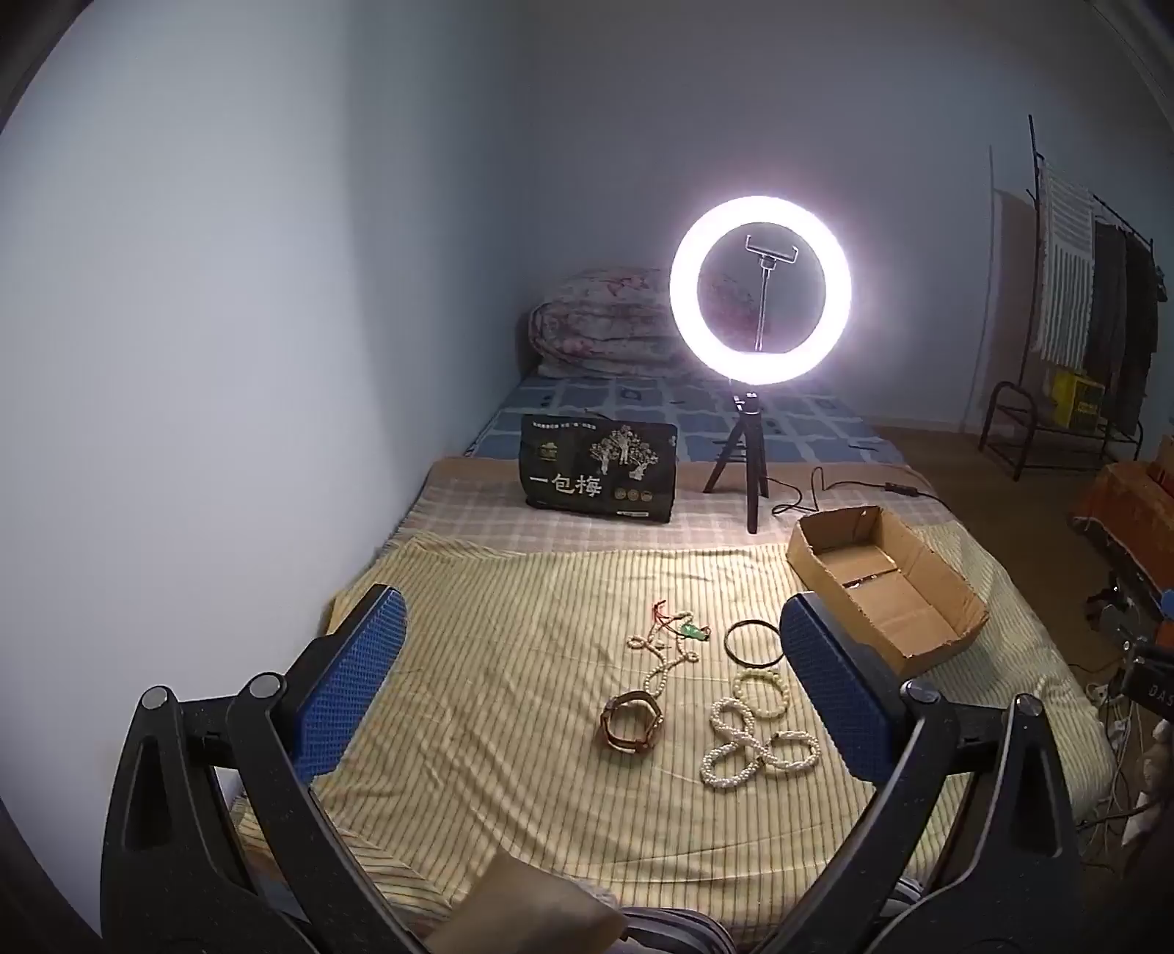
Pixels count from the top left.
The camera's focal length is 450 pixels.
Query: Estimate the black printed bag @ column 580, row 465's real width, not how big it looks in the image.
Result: Something like 146 mm.
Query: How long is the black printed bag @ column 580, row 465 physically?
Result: Probably 240 mm.
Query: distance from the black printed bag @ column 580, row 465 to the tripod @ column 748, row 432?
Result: Roughly 256 mm.
